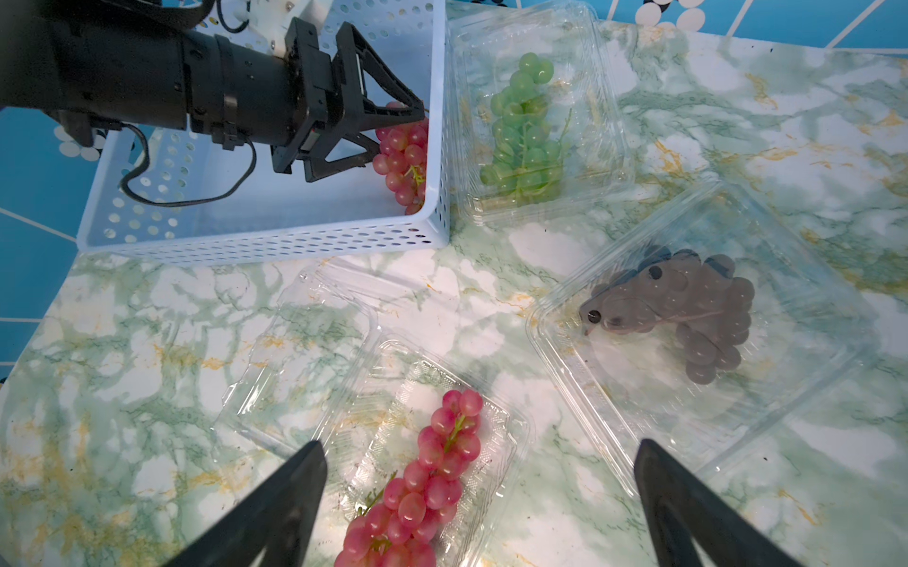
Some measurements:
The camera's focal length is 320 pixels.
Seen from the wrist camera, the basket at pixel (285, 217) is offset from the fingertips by 208 mm left.
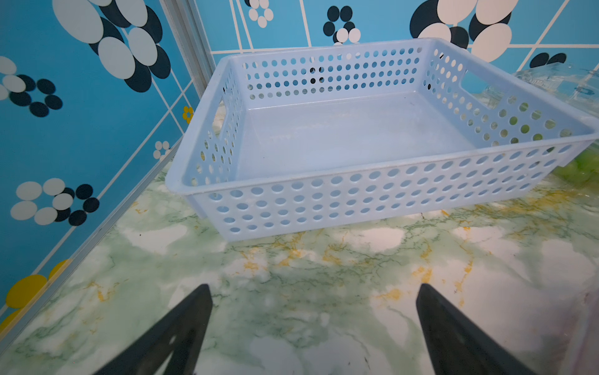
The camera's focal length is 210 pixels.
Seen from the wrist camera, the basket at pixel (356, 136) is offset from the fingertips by 69 mm right.
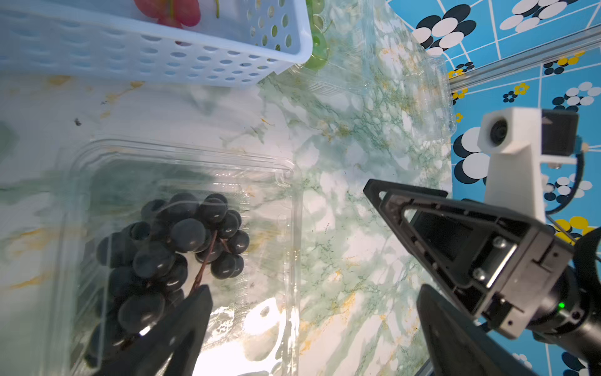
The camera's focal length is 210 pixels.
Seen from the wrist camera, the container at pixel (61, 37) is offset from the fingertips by 114 mm left.
